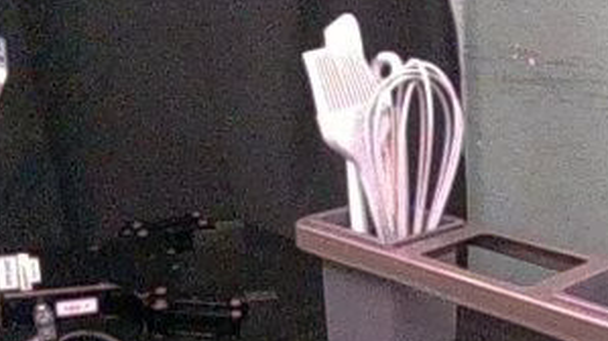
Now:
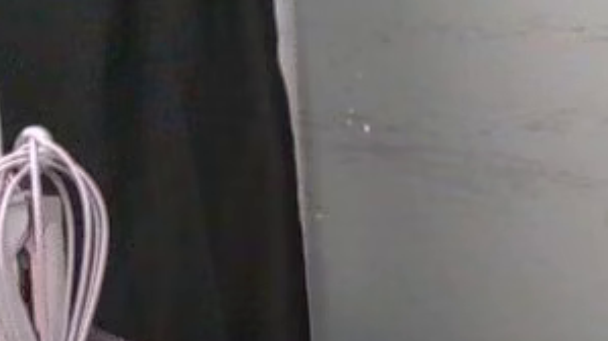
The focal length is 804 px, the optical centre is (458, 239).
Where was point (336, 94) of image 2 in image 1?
[502, 28]
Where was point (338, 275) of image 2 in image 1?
[495, 196]
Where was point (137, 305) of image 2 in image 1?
hidden
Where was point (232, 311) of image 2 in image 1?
hidden
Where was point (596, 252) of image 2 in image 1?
out of view
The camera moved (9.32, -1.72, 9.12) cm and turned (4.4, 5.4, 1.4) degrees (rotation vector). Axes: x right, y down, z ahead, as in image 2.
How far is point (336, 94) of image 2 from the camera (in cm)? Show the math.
In image 1: (502, 28)
Lens distortion: small
With the camera's turn undone = (502, 28) rotated by (-4.4, -5.4, -1.4) degrees = (422, 93)
Disparity in x = 422 - 336 = 86 px
Pixels from centre = 422 - 458 = -36 px
Depth = (focal length · move right - pixels from centre · move ahead) / disparity = (804 · 9.32 - (-36) · 9.12) / 86 = (7493.28 - (-328.32)) / 86 = 7821.6 / 86 = 90.9 cm
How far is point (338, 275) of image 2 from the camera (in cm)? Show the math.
In image 1: (495, 196)
Lens distortion: small
With the camera's turn undone = (495, 196) rotated by (-4.4, -5.4, -1.4) degrees = (419, 258)
Disparity in x = 419 - 338 = 81 px
Pixels from centre = 419 - 458 = -39 px
Depth = (focal length · move right - pixels from centre · move ahead) / disparity = (804 · 9.32 - (-39) · 9.12) / 81 = (7493.28 - (-355.68)) / 81 = 7848.96 / 81 = 96.9 cm
